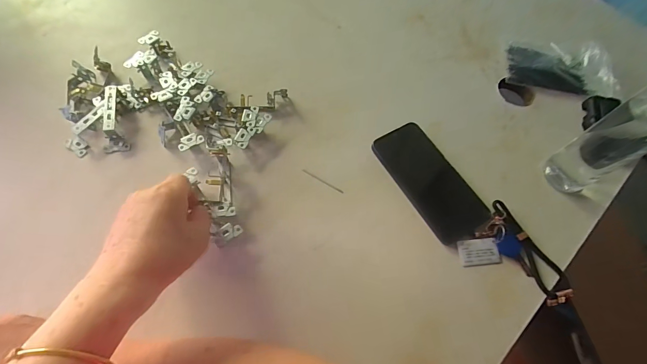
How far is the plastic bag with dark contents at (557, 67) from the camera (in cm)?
52.1
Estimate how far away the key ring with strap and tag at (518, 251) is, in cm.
38.4
